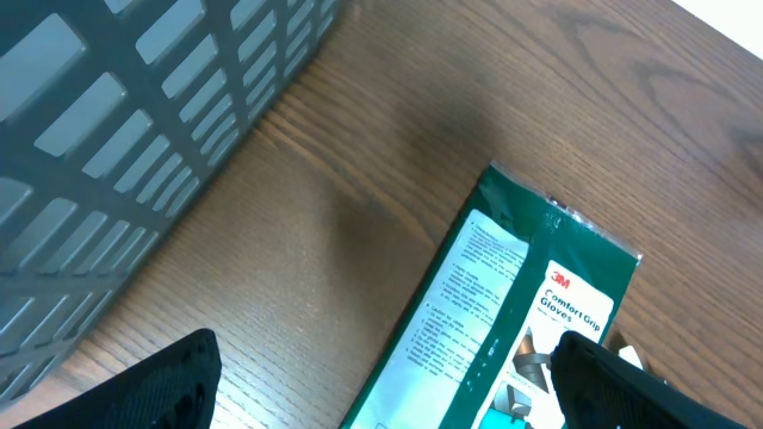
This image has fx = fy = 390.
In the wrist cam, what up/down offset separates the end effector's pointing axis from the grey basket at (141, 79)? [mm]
up by 58 mm
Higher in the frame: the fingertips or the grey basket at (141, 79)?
the grey basket at (141, 79)
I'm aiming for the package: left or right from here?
right
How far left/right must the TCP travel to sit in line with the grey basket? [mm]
left by 73 mm
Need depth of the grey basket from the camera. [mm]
117 mm
